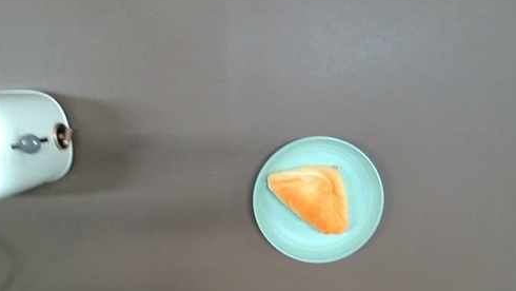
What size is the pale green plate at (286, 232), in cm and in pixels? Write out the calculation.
Actual size ≈ 20.3 cm
Edge pixels: (253, 199), (383, 199)
Apparent size = 383 - 253 = 130 px
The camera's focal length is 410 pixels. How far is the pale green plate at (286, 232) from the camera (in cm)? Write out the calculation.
Depth = focal length * actual size / apparent size = 410 * 20.3 / 130 = 64.0 cm
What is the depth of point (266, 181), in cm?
61.8
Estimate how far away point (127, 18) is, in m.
0.59
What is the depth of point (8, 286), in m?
0.67
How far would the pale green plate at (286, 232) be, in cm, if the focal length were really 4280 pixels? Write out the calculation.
Depth = focal length * actual size / apparent size = 4280 * 20.3 / 130 = 668.3 cm
